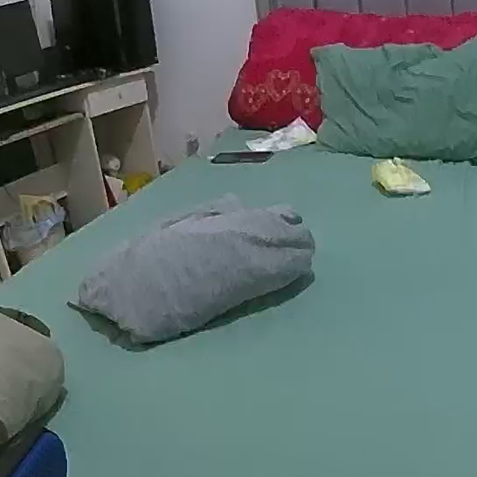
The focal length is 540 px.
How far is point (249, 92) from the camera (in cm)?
156.4
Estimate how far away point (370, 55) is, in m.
1.352
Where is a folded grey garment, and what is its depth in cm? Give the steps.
Pixel: (199, 263)
Endpoints: (97, 317), (302, 218)
Size in pixels = √((302 − 97)² + (317 − 218)²) = 228 px
Real size ≈ 30.0 cm
Depth = focal length × real size / size in pixels = 540 × 30.0 / 228 = 71.1 cm
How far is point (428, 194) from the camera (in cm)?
103.2
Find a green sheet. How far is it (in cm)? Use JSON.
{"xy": [382, 403], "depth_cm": 52.1}
